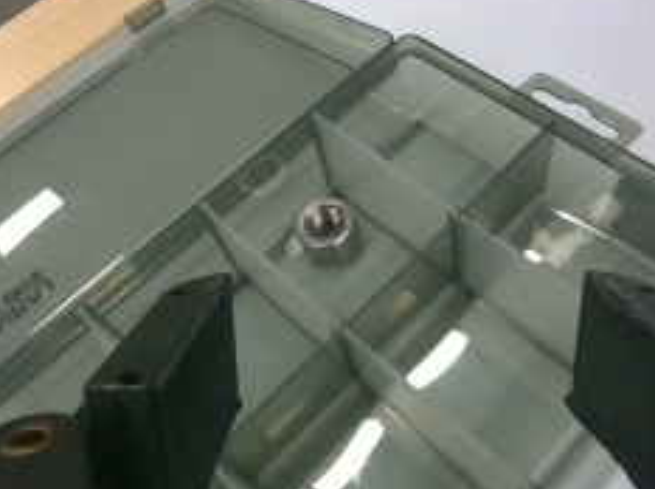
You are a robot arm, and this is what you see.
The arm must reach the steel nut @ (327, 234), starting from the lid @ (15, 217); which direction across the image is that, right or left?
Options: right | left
right
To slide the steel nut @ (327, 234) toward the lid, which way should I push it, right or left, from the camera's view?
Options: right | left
left
